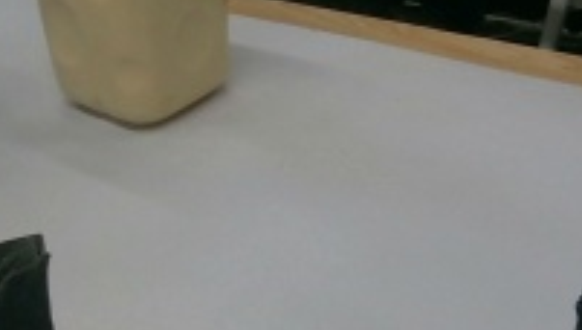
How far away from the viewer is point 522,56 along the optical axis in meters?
0.482

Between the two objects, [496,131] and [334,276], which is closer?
[334,276]

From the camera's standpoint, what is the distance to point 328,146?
337 millimetres

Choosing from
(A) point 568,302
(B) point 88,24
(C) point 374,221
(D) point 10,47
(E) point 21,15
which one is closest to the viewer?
(A) point 568,302

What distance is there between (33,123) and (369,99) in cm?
19.7

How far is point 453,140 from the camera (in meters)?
0.342

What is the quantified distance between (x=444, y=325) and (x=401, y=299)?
0.019m

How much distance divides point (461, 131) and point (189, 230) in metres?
0.162

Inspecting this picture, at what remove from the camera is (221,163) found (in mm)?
322

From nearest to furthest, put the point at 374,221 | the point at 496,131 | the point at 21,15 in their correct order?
1. the point at 374,221
2. the point at 496,131
3. the point at 21,15

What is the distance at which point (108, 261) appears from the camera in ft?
0.845

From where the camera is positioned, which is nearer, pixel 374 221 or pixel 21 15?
pixel 374 221

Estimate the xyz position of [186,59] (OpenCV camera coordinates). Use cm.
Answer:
(-5.7, -5.7, 35.0)

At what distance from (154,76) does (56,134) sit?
67 millimetres

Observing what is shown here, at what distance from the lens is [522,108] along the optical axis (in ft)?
1.219

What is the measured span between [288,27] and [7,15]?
231 mm

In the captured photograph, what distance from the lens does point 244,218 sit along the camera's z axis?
0.283 metres

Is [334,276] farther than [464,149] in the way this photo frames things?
No

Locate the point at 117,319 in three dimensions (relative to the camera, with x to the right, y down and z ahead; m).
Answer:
(-0.066, 0.058, 0.229)

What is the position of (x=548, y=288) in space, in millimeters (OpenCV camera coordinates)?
(100, 48, 247)

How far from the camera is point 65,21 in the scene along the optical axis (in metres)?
0.334

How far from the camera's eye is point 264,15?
1.818ft

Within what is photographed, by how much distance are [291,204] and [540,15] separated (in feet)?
5.382
